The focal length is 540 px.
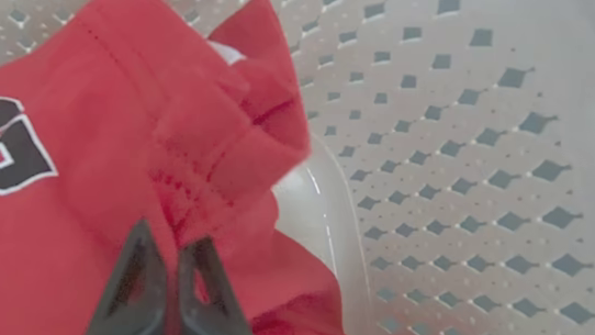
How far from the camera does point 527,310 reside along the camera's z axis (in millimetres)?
173

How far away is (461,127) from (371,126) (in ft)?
0.123

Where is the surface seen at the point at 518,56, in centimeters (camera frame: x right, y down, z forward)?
(6.0, -3.0, 16.8)

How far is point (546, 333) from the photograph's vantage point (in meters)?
0.168

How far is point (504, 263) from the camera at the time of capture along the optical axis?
180 millimetres

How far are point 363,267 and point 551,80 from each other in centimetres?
9.9

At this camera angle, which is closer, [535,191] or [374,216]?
[535,191]

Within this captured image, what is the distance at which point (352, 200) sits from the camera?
0.234 m

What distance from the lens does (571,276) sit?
0.535ft

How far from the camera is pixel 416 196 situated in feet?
0.685

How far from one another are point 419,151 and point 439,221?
25mm

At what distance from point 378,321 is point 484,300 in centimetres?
4.9

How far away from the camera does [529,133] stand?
171 mm

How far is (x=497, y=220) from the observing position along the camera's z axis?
0.182 m

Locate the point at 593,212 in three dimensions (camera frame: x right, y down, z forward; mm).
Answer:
(76, 12, 158)

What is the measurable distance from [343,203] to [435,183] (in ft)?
0.153

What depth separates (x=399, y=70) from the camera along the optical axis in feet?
0.649

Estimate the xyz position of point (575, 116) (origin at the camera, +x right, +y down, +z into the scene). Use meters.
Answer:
(0.071, -0.013, 0.160)

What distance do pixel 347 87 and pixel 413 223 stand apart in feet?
0.184
